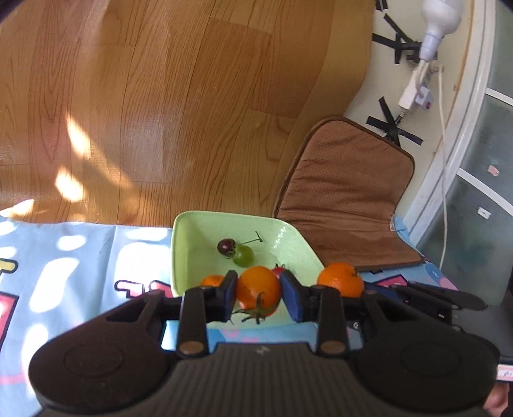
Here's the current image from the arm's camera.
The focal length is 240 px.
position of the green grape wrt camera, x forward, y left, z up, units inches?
12.0, 1.0, -1.8
